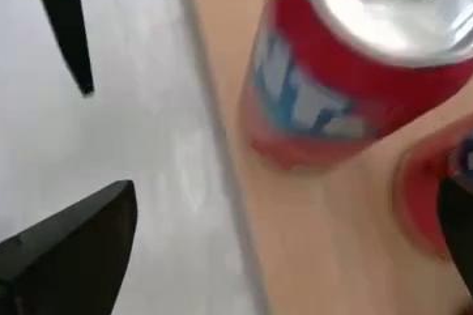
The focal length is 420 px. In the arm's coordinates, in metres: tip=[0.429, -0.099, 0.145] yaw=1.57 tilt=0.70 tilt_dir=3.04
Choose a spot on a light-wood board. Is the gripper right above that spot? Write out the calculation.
Light-wood board: pixel (286, 226)
Spot straight below the gripper: (249, 239)
Gap right in the picture ≈ 0.019 m
Gap up in the picture ≈ 0.006 m
Picture right, in the arm's axes = (cos(yaw), sin(yaw)) = (cos(1.57), sin(1.57)) = (0.001, 1.000)
Picture up, in the arm's axes = (-sin(yaw), cos(yaw)) = (-1.000, 0.001)
Move = gap right × picture right + gap up × picture up = 0.019 × (0.001, 1.000) + 0.006 × (-1.000, 0.001) = (-0.006, 0.019) m
New position = tip + move = (0.429, -0.099) + (-0.006, 0.019) = (0.423, -0.080) m
Distance to move = √((-0.006)² + 0.019²) = 0.01992 m
Lined up (within 0.02 m)? 0.01992 < 0.02, so yes
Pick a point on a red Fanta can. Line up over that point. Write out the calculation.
Red Fanta can: pixel (378, 29)
Spot straight below the gripper: (249, 239)
Gap right in the picture ≈ 0.023 m
Gap up in the picture ≈ 0.043 m
Picture right, in the arm's axes = (cos(yaw), sin(yaw)) = (cos(1.57), sin(1.57)) = (0.001, 1.000)
Picture up, in the arm's axes = (-sin(yaw), cos(yaw)) = (-1.000, 0.001)
Move = gap right × picture right + gap up × picture up = 0.023 × (0.001, 1.000) + 0.043 × (-1.000, 0.001) = (-0.043, 0.023) m
New position = tip + move = (0.429, -0.099) + (-0.043, 0.023) = (0.386, -0.076) m
Distance to move = √((-0.043)² + 0.023²) = 0.049 m
Already lined up (within 0.02 m)? 0.049 ≥ 0.02, so no
